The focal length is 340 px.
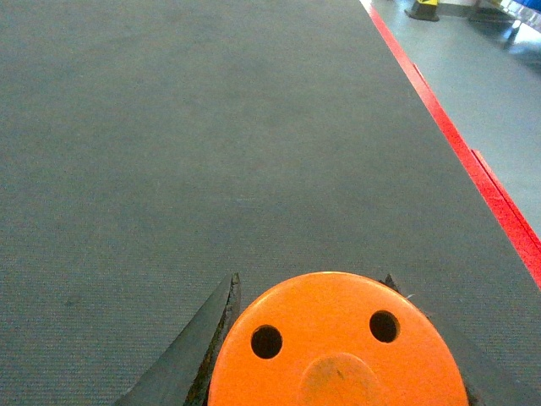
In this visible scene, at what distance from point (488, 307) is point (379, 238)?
0.104 meters

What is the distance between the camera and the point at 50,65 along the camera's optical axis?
0.500m

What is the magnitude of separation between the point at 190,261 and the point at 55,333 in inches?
4.11

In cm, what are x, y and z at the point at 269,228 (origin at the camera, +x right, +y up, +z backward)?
(-0.6, -1.6, -31.5)

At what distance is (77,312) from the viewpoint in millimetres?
246

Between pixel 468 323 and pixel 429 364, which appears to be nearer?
pixel 429 364

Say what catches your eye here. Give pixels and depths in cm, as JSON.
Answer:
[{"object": "orange plastic cylinder cap", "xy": [337, 348], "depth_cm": 6.3}]

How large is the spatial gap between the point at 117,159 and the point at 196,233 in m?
0.141

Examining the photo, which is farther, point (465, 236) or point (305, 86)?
point (305, 86)

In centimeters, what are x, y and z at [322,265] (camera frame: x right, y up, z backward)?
(4.0, -4.6, -29.4)

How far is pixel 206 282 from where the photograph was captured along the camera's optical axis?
0.271 meters

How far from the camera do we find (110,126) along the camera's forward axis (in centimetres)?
40.9

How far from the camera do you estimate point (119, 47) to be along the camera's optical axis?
566 mm

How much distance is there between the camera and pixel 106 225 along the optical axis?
0.990 feet

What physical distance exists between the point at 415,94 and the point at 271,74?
9.45 inches

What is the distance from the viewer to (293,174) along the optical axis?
14.78 inches

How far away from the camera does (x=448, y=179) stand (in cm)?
40.0

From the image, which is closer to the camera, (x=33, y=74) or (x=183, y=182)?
(x=183, y=182)
